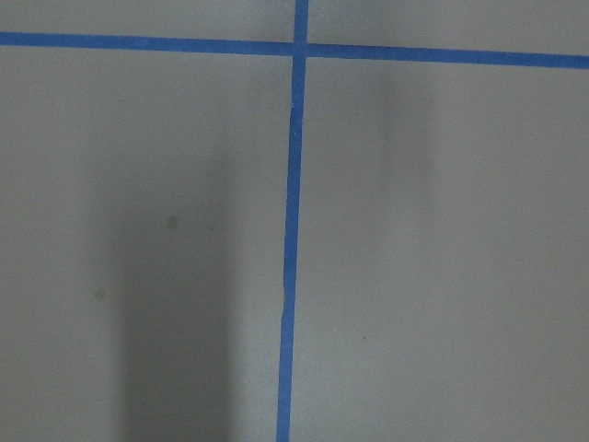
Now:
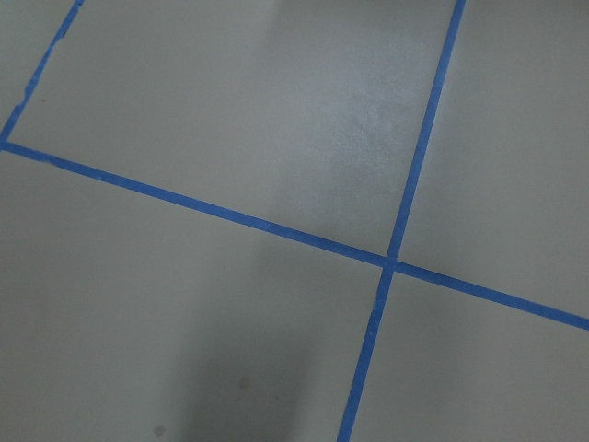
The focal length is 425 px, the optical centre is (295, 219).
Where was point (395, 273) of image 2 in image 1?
[308, 58]
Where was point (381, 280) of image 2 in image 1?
[293, 71]
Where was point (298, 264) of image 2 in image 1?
[195, 79]
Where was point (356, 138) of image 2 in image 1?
out of view
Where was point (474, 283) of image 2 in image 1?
[400, 46]
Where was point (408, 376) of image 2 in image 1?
[344, 168]
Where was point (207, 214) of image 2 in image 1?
[70, 47]
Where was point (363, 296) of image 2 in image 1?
[278, 95]
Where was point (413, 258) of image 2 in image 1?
[326, 35]
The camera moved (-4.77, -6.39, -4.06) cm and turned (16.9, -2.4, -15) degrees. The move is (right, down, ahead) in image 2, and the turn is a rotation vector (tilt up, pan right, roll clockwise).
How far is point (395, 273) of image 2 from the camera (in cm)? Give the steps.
In image 1: (308, 58)
Lens distortion: small
Corrected for the turn = (308, 58) rotated by (-16.9, 2.4, 15) degrees = (348, 199)
Shift in y = 199 − 273 = -74 px
Pixels from centre = 199 − 219 = -20 px
Depth = (focal length × move down − pixels from centre × move ahead) / shift = (425 × (-6.39) − (-20) × (-4.06)) / (-74) = (-2715.75 − 81.2) / (-74) = -2796.95 / (-74) = 37.8 cm
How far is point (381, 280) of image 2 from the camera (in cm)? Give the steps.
In image 1: (293, 71)
Lens distortion: small
Corrected for the turn = (293, 71) rotated by (-16.9, 2.4, 15) degrees = (331, 207)
Shift in y = 207 − 280 = -73 px
Pixels from centre = 207 − 219 = -12 px
Depth = (focal length × move down − pixels from centre × move ahead) / shift = (425 × (-6.39) − (-12) × (-4.06)) / (-73) = (-2715.75 − 48.72) / (-73) = -2764.47 / (-73) = 37.9 cm
